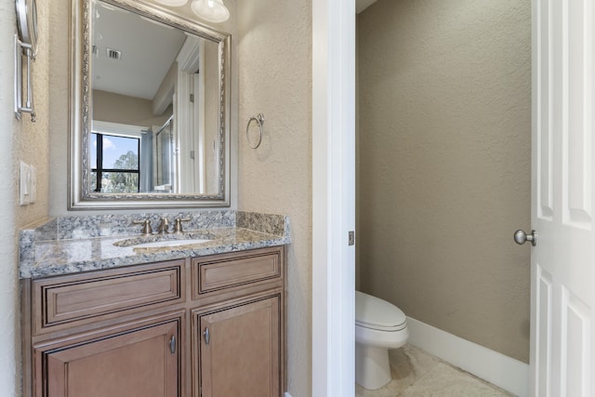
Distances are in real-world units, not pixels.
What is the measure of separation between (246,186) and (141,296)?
877 mm

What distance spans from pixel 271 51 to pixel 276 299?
4.13ft

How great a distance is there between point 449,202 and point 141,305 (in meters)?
1.80

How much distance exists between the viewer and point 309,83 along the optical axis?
125 cm

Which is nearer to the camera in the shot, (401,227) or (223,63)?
(223,63)

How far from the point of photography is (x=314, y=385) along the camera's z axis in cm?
121

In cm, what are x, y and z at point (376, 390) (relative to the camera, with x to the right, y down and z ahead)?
(44, 108, 159)

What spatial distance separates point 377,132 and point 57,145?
2038 millimetres

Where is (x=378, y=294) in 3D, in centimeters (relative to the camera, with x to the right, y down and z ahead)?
(66, 78, 229)

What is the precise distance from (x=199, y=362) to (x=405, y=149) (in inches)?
72.4

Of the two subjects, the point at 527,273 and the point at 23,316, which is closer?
the point at 23,316

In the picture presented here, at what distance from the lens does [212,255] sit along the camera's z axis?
1.13 meters

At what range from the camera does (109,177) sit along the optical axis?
4.65 ft

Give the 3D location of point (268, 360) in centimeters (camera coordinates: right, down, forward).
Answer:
(-13, 74, 130)

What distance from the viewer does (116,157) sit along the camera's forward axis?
1443mm

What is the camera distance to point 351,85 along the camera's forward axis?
1.17 m

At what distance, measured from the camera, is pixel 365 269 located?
2422 millimetres

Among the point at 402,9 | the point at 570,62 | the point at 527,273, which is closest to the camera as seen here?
the point at 570,62

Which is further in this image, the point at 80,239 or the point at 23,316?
the point at 80,239

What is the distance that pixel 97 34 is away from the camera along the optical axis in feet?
4.50

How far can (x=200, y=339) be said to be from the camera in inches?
43.4

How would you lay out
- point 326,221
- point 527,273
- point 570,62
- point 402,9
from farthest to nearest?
point 402,9
point 527,273
point 326,221
point 570,62

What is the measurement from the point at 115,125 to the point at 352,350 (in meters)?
1.56
